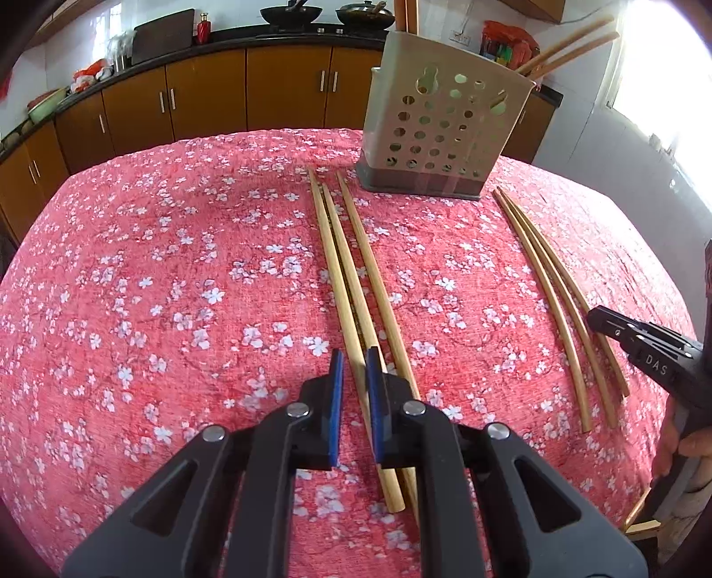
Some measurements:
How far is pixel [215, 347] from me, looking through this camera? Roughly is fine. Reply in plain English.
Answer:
Pixel [215, 347] sits 13 cm from the camera.
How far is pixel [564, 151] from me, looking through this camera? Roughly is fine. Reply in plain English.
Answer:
Pixel [564, 151] sits 128 cm from the camera.
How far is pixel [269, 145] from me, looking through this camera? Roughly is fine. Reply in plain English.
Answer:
Pixel [269, 145] sits 27 cm from the camera.
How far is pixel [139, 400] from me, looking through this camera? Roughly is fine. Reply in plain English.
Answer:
Pixel [139, 400] sits 10 cm from the camera.
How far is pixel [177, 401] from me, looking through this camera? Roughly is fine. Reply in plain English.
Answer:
Pixel [177, 401] sits 11 cm from the camera.
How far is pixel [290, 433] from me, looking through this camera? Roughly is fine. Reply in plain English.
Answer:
Pixel [290, 433] sits 7 cm from the camera.
